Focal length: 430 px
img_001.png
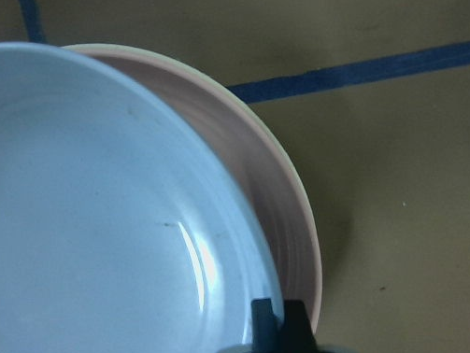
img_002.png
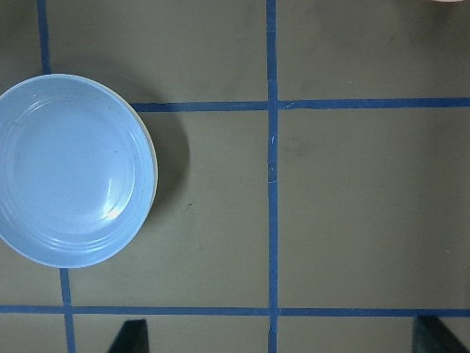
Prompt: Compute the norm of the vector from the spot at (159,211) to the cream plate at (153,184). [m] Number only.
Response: 0.057

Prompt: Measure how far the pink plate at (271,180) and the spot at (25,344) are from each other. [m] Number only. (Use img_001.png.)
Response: 0.148

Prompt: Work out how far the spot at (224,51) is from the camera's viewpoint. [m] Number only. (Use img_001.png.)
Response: 0.203

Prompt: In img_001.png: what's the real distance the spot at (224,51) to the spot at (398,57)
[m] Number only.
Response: 0.078

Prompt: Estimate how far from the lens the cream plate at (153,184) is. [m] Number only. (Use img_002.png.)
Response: 0.448

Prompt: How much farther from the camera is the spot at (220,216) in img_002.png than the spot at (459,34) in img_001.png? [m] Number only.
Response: 0.308

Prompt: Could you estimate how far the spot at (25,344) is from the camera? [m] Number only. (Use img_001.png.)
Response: 0.220

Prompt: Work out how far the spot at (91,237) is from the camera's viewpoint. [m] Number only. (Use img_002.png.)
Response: 0.488

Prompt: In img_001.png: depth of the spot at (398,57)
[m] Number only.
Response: 0.189

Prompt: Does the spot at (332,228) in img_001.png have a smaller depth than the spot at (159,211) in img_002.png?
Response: yes

